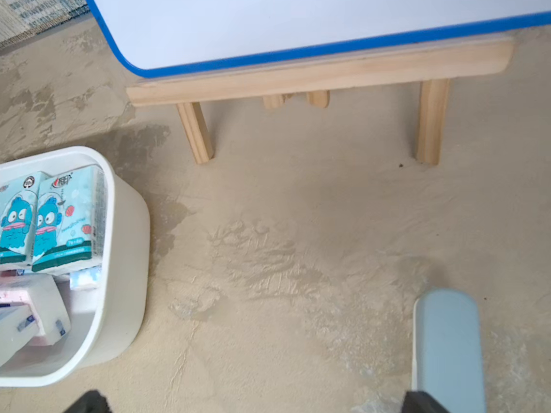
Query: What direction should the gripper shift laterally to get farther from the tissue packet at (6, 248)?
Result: right
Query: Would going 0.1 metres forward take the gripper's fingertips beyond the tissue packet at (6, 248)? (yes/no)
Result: no
